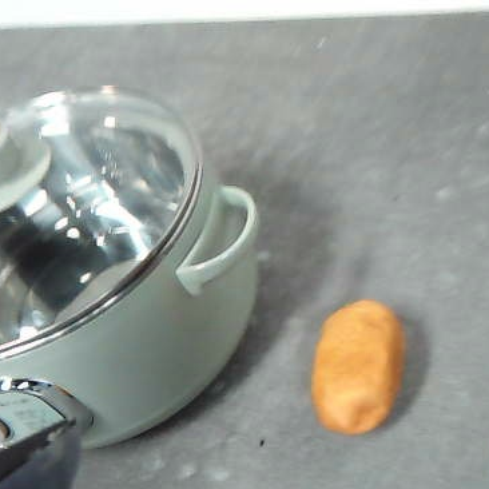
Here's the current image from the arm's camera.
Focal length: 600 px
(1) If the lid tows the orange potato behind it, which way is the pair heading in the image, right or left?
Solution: left
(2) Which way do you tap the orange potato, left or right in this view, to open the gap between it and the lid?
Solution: right
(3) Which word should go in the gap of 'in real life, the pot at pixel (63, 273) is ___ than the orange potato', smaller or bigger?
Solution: bigger
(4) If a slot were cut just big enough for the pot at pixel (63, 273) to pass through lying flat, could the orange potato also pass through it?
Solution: yes
